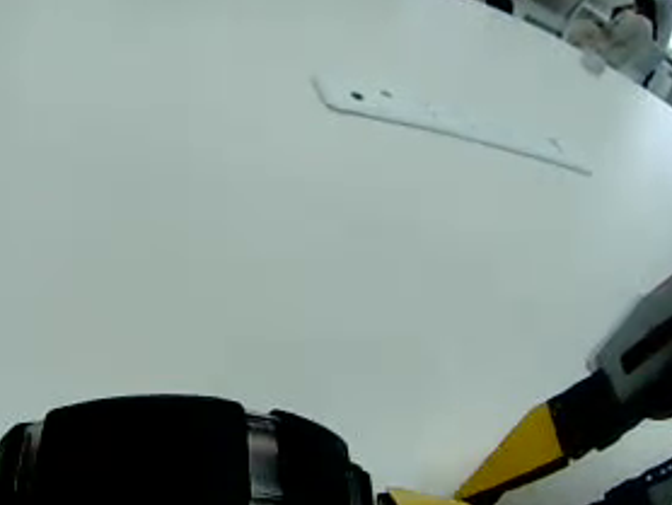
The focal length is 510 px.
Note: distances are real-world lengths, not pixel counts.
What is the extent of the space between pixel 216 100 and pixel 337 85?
110 mm

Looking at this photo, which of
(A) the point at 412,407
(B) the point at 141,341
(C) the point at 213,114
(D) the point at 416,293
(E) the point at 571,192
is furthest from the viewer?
(E) the point at 571,192

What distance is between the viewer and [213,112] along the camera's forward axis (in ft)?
0.98

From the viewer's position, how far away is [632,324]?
0.15 metres

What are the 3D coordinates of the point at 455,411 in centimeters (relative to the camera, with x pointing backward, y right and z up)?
(-20.9, 5.4, -6.7)

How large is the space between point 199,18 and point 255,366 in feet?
1.09

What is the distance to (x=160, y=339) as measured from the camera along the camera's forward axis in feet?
0.59

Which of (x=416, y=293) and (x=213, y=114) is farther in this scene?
(x=213, y=114)

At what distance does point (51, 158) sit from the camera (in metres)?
0.22

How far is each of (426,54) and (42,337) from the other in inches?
19.10

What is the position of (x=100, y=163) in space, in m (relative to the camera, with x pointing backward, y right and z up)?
(-0.232, -0.115, 0.045)

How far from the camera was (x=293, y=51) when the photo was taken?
0.40m

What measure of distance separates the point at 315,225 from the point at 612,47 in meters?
4.11

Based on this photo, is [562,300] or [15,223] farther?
[562,300]

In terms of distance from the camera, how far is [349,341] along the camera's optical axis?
214mm

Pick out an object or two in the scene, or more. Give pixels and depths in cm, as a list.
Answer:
- round black tape-measure case (180, 465): 7.1 cm

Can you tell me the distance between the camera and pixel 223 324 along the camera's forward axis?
0.20 meters

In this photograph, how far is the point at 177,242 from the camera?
0.21m
